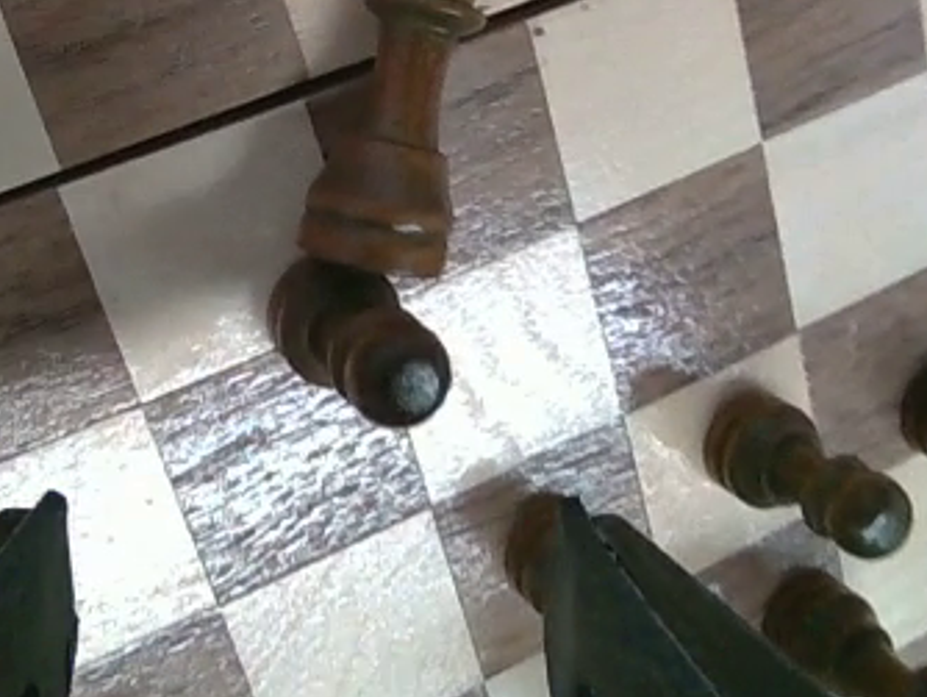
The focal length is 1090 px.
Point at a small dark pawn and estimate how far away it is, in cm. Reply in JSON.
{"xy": [761, 442], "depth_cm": 15.0}
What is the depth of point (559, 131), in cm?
14.1
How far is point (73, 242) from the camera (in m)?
0.125
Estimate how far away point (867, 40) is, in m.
0.154
